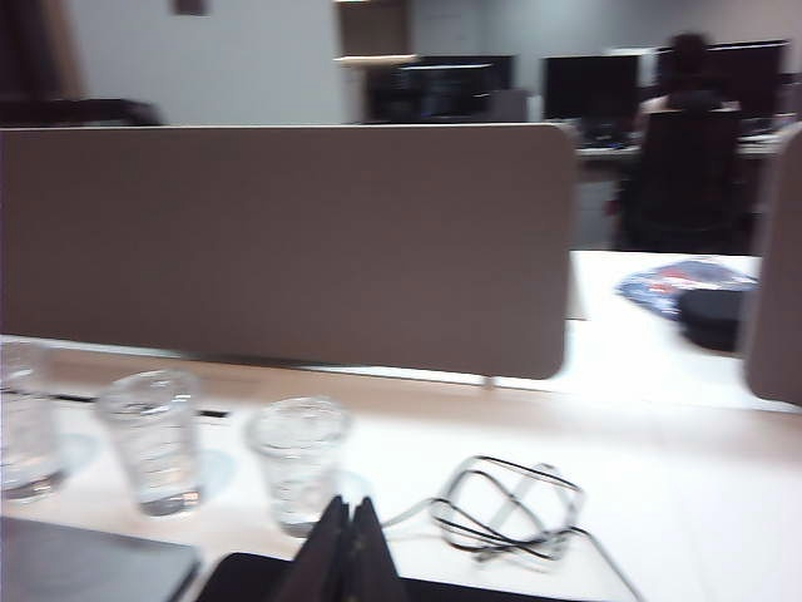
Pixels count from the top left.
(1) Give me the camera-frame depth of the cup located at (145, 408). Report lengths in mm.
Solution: 519 mm.
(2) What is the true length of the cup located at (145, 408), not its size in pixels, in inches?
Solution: 5.3 in.
